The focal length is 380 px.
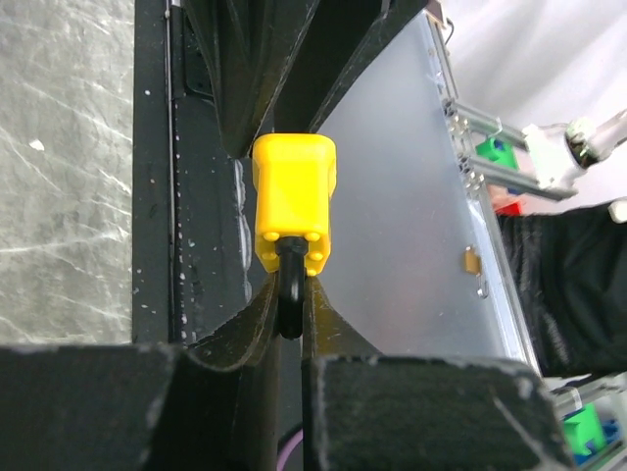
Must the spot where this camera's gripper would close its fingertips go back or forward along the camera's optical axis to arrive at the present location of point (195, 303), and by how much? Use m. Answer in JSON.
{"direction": "forward", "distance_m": 0.194}

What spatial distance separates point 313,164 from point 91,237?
0.265 metres

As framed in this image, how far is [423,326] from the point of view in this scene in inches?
19.80

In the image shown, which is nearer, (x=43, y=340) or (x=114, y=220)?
(x=43, y=340)

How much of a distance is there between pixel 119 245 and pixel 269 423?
0.983 feet

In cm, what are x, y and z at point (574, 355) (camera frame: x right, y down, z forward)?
(52.4, 23.5, 75.8)

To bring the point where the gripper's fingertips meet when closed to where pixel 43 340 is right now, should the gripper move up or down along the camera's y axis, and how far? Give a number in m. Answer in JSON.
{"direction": "down", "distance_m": 0.056}

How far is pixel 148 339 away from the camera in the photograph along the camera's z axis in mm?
316

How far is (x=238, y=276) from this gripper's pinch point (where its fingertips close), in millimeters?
234

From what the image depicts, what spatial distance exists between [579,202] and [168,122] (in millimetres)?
1106

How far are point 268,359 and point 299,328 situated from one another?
0.069ft

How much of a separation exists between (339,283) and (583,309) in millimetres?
576

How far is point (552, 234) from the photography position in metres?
0.812

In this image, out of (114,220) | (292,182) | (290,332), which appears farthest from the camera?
(114,220)

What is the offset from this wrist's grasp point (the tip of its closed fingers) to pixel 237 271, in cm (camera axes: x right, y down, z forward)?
(-6.7, 1.5, 22.5)

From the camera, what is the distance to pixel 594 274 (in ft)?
2.361

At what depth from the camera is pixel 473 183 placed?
2.264ft

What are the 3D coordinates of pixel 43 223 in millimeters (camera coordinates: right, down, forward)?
(-210, -12, 297)

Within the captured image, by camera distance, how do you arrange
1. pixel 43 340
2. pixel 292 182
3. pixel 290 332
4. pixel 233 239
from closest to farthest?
pixel 290 332, pixel 292 182, pixel 43 340, pixel 233 239

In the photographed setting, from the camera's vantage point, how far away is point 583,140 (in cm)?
78.1

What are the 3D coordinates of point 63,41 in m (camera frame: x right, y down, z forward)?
(-0.229, -0.181, 0.349)

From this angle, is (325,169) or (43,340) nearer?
(325,169)

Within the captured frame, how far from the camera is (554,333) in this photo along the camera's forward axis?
30.66 inches

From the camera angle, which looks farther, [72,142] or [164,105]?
[164,105]

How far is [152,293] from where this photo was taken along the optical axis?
1.079 feet

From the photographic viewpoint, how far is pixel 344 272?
1.482 ft

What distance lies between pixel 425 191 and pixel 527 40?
80.1 centimetres
